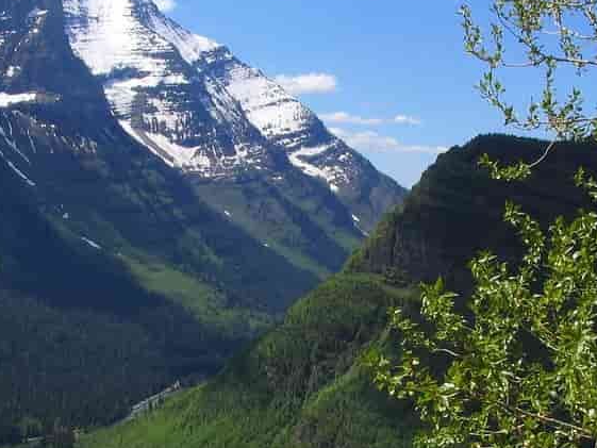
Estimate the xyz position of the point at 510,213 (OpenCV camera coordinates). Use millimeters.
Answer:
(4209, -219, 16646)

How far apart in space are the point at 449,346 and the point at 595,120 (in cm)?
556

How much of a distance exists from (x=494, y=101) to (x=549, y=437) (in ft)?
25.2

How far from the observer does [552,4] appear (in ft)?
57.0

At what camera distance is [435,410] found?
1382 cm

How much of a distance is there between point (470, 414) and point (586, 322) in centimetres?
270

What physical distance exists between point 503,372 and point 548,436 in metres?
1.19

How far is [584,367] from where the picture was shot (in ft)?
41.4

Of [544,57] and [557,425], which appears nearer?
[557,425]

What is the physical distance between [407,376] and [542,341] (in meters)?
2.36

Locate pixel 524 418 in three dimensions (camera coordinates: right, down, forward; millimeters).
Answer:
(3629, 3151, 13544)

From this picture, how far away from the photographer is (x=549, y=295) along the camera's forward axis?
1395 centimetres

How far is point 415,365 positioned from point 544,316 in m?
2.36

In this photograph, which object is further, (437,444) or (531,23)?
(531,23)

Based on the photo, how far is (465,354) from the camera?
1455 centimetres

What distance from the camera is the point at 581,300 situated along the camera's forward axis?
13793 millimetres

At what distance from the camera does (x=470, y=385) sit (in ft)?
44.0

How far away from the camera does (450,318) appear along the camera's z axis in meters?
14.3

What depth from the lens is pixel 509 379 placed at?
1425cm

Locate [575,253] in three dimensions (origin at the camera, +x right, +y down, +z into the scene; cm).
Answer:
(480, 51, 1461)

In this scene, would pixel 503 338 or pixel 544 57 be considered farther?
pixel 544 57
